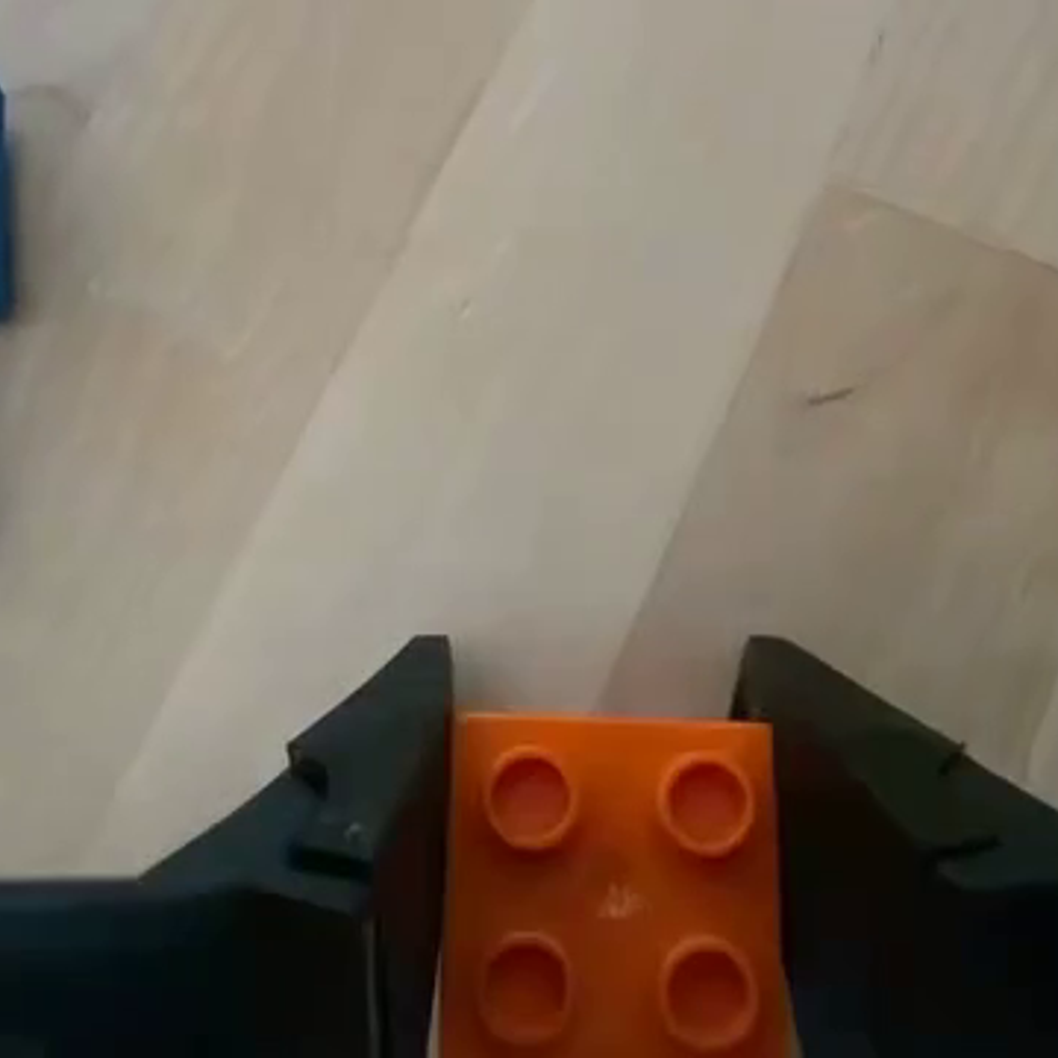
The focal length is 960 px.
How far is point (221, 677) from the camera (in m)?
0.103
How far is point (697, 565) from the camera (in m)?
0.102
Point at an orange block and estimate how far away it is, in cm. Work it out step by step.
Position in the image: (612, 877)
Edges: (448, 886), (777, 886)
Apparent span = 777 − 448 = 329 px
True span ≈ 2.9 cm
Depth = focal length × true span ÷ apparent span = 960 × 2.9 ÷ 329 = 8.5 cm
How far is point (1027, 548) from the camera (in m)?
0.100
